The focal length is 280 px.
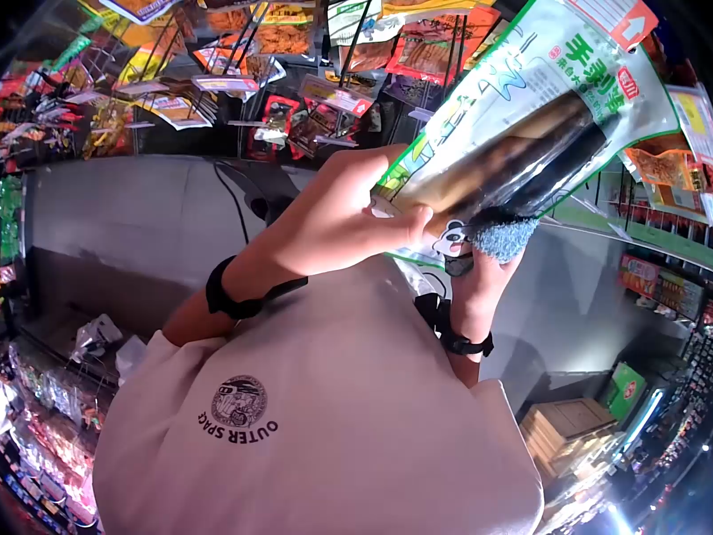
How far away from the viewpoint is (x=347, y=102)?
334mm

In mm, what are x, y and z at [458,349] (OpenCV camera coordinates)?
(128, 102, 318)

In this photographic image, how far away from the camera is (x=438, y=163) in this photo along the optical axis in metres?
0.162

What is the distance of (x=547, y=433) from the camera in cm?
143.6

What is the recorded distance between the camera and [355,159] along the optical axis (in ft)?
0.519

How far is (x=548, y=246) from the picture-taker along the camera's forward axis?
4.634ft

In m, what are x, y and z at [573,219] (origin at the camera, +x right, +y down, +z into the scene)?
(0.751, -0.184, 0.727)

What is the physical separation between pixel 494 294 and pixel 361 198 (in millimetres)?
167

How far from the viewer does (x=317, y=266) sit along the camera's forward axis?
0.189 metres

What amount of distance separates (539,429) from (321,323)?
91.58 inches

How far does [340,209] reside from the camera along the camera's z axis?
17.0cm

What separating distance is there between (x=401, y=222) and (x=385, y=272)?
170mm

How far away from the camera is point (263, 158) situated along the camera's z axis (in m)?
1.111

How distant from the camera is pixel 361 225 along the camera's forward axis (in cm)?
17.3

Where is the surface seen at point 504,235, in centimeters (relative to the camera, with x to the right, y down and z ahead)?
(10.9, -2.6, 18.1)
